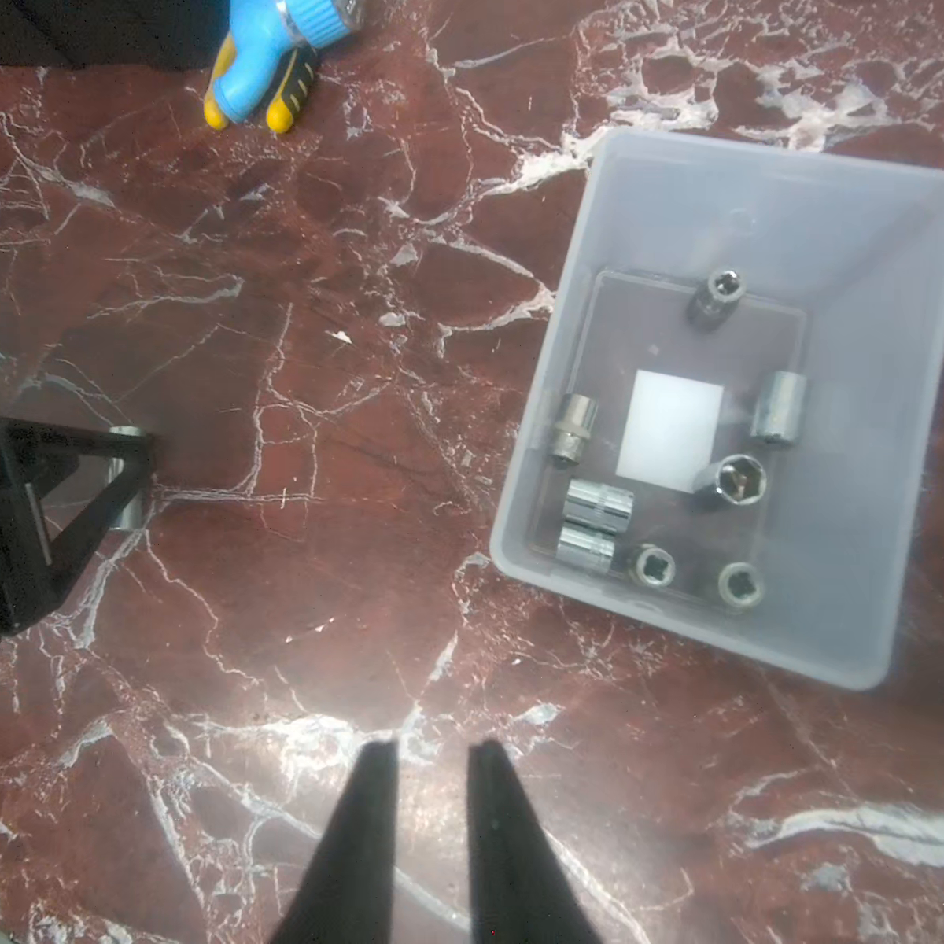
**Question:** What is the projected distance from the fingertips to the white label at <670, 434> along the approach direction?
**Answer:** 14.8 cm

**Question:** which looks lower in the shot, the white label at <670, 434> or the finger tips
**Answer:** the finger tips

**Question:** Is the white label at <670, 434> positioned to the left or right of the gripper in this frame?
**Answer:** right

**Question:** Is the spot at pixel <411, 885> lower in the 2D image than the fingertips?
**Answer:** yes

